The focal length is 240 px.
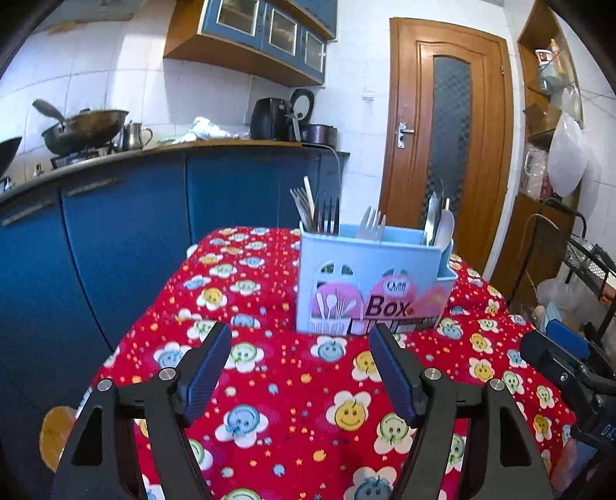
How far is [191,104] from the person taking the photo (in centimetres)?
93.3

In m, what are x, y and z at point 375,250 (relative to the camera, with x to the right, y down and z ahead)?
(0.067, -0.012, 0.214)

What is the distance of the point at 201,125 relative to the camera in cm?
68.8

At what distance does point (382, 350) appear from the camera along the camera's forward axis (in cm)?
9.7

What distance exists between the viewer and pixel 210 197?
2.341ft

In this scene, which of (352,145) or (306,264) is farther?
(352,145)

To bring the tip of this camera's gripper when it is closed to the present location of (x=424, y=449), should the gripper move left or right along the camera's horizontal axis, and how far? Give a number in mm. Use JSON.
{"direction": "right", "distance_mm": 31}

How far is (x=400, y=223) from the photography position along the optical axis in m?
1.511

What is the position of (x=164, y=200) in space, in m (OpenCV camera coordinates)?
(-0.387, -0.176, 0.569)

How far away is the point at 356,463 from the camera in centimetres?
12.1

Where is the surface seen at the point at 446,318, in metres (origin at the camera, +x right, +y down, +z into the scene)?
(0.213, 0.081, 0.300)

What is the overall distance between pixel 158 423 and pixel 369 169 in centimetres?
168.7

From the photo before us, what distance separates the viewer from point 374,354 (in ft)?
0.350

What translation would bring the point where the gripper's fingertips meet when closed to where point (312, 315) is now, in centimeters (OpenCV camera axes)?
(1.0, 1.9, 11.3)

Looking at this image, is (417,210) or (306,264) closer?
(306,264)

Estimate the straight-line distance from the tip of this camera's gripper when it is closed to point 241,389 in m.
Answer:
0.101

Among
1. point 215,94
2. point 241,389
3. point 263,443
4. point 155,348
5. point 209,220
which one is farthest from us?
point 215,94

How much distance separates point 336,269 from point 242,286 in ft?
0.505

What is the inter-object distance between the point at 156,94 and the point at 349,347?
4.144 ft

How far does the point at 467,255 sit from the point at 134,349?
1743 mm

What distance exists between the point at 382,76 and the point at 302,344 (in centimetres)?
172.4

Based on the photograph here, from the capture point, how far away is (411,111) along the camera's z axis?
117.8cm

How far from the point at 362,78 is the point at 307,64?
0.391m

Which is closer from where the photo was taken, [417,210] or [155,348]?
[155,348]

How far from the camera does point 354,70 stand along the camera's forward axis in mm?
1238

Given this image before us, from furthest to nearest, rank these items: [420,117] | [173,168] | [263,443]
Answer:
[420,117] → [173,168] → [263,443]

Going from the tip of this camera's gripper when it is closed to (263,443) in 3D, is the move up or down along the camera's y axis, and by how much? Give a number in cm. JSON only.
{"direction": "down", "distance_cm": 9.7}
